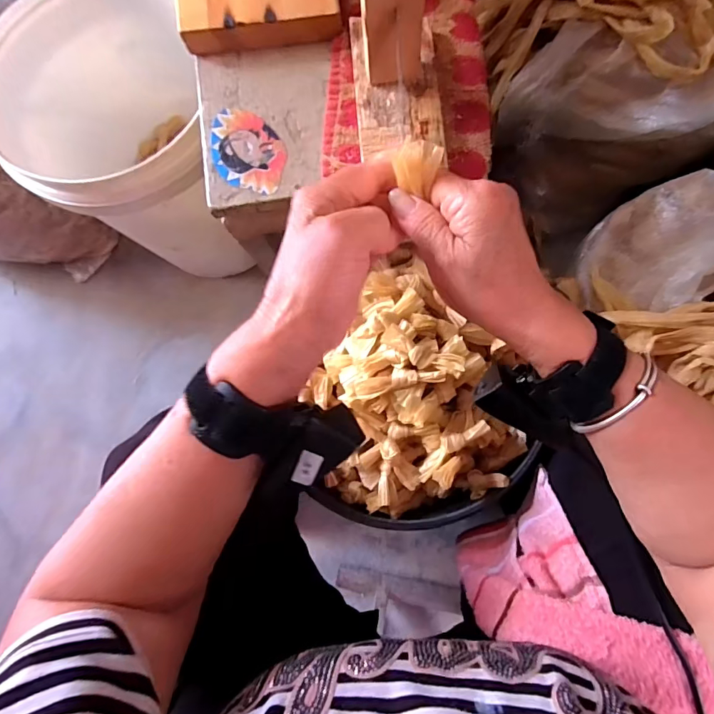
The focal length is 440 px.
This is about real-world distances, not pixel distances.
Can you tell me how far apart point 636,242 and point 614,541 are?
0.35 metres

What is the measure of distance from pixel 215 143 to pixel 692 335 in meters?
0.51

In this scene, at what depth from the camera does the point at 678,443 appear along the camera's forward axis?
0.24 metres

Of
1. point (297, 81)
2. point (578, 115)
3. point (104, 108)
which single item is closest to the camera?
point (297, 81)

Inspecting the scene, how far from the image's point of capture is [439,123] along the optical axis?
1.172ft

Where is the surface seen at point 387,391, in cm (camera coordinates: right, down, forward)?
(3.0, 2.9, 39.6)

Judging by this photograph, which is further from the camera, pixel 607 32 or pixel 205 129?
pixel 607 32

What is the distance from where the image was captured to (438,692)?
0.774 ft

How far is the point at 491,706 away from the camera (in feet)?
0.74

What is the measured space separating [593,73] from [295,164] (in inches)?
16.73

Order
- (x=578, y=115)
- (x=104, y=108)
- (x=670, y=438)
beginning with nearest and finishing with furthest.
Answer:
(x=670, y=438)
(x=578, y=115)
(x=104, y=108)

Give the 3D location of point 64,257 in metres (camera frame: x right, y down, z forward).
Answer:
(-0.541, -0.191, 0.873)

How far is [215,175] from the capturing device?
1.280ft

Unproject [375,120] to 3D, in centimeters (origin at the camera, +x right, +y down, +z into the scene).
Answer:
(1.7, -19.9, 35.9)

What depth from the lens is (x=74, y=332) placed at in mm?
872

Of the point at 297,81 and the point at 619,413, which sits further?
the point at 297,81

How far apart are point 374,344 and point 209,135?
23.5cm

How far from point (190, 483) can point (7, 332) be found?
84.8 centimetres

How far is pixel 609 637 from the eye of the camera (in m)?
0.31

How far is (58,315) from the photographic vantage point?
87.2 centimetres

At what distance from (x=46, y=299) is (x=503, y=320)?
0.91m

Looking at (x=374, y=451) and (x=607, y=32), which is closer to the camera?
(x=374, y=451)

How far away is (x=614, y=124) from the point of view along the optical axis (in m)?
0.53
